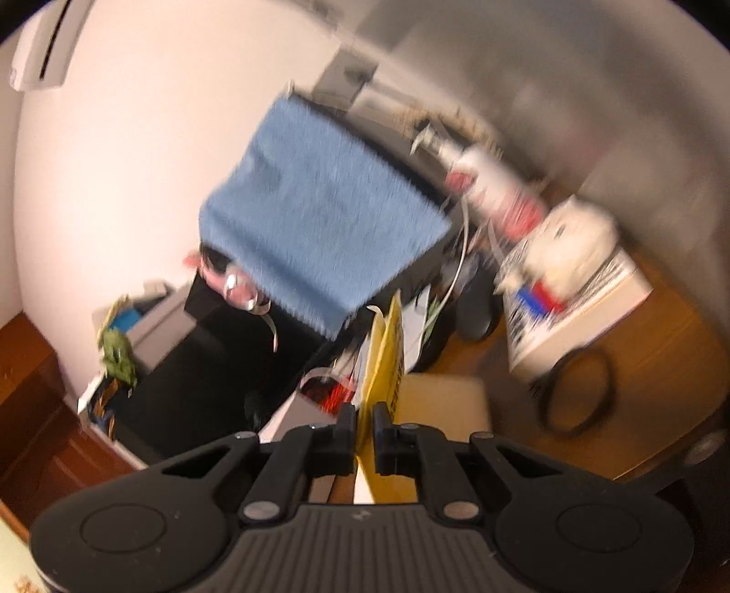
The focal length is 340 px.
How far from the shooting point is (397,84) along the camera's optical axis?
0.524 metres

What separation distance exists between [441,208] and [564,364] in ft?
1.221

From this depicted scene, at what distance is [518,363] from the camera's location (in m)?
0.245

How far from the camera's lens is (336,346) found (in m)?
0.746

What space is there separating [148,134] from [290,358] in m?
0.747

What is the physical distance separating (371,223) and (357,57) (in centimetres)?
35.8

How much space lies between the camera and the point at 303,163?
526 millimetres

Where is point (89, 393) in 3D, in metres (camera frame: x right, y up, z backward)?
(-0.659, -0.153, -0.609)

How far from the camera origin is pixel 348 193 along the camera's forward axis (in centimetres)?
53.8

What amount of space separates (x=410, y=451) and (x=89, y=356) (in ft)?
6.573

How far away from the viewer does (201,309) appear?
0.781m

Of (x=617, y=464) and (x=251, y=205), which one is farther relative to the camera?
(x=251, y=205)

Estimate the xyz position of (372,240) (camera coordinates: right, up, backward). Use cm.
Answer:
(1.7, 15.6, -57.5)

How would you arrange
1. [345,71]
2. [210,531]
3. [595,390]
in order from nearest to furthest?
[210,531], [595,390], [345,71]

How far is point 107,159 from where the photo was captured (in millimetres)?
741

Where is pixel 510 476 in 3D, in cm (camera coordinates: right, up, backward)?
(3.3, -3.2, -6.5)

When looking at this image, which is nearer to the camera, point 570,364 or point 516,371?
point 570,364

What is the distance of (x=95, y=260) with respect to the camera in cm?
98.8

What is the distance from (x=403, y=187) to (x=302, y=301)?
0.274 meters

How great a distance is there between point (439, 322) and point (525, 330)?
0.654ft

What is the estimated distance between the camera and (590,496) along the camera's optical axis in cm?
5.0

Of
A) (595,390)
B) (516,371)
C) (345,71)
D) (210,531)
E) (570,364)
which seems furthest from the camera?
(345,71)

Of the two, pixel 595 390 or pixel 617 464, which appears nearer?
pixel 617 464
